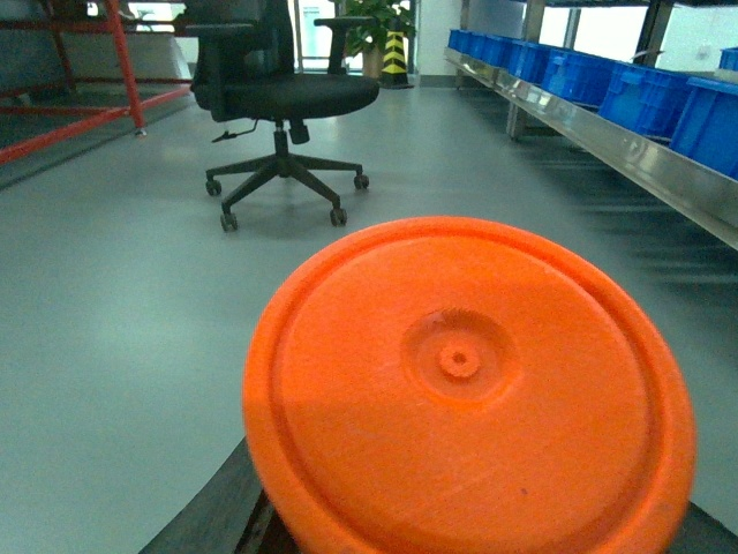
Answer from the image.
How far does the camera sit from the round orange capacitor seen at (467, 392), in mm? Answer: 64 millimetres.
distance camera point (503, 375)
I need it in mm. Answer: 64 millimetres.
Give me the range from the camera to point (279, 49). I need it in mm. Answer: 1700 millimetres.
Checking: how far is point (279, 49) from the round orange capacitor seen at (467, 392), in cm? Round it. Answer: 190 centimetres.
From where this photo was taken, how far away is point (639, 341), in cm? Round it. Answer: 6 centimetres.
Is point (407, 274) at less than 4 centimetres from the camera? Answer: Nope.
